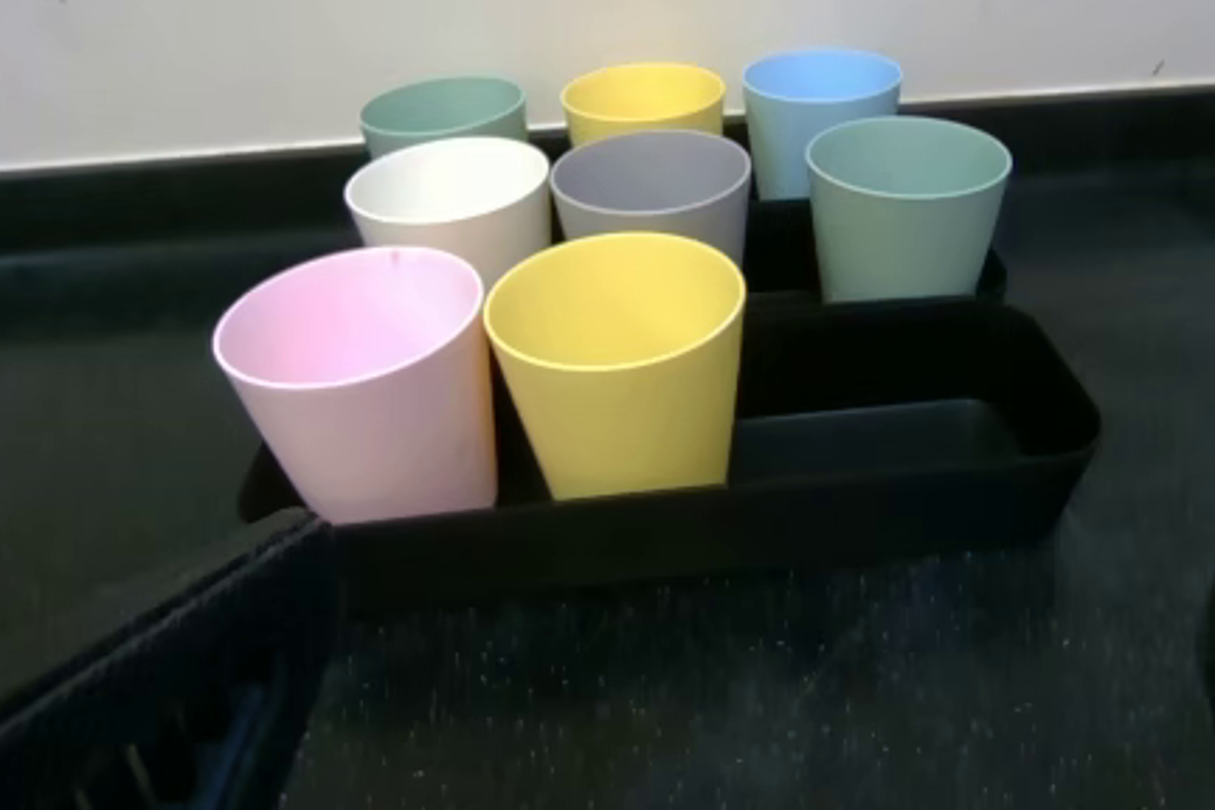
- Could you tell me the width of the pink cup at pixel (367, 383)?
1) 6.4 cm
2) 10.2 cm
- 1
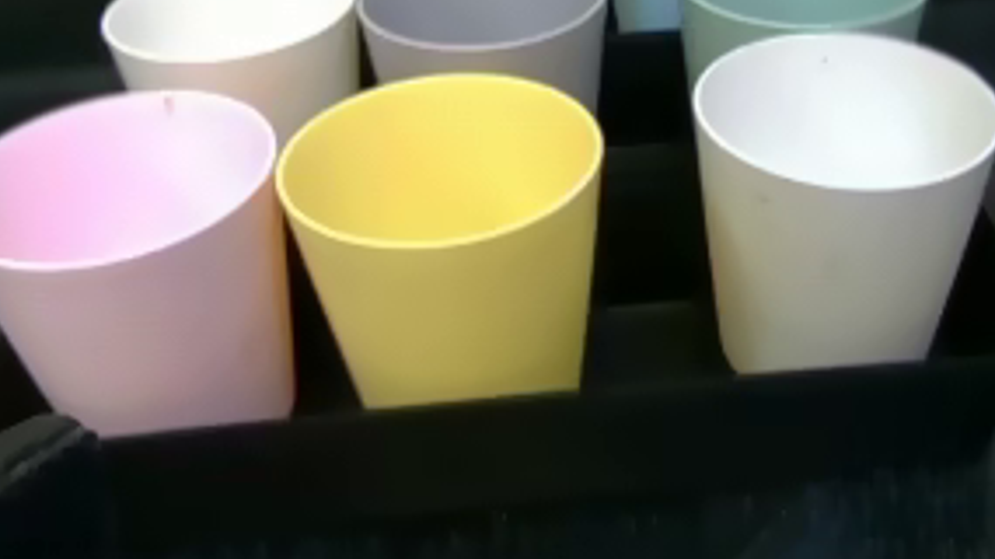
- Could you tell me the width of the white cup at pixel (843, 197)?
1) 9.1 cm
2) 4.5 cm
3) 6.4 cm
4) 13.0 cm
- 3
